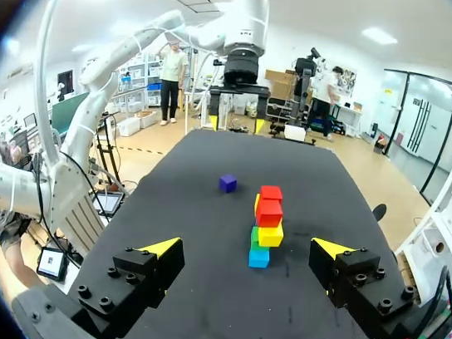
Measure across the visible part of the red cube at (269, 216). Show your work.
Real size ≈ 3.9 cm
Endpoints: (269, 199), (269, 227)
Size in the image = 227 - 199 = 28 px
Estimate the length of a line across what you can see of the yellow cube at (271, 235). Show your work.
Real size ≈ 3.5 cm
Endpoints: (258, 238), (283, 233)
Size in the image = sqrt((283 - 258)^2 + (238 - 233)^2) = 25 px
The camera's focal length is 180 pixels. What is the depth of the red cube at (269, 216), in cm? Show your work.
Distance from the camera = focal length * real size / size in the image = 180 * 3.9 / 28 = 25.1 cm
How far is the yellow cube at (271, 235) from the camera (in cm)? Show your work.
Distance from the camera = focal length * real size / size in the image = 180 * 3.5 / 25 = 25.2 cm
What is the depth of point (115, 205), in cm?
76.9
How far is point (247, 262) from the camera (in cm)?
28.6
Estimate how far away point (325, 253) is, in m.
0.08
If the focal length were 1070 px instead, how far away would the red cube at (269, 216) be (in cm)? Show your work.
Distance from the camera = focal length * real size / size in the image = 1070 * 3.9 / 28 = 149.0 cm
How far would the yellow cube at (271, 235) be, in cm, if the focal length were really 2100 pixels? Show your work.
Distance from the camera = focal length * real size / size in the image = 2100 * 3.5 / 25 = 294.0 cm
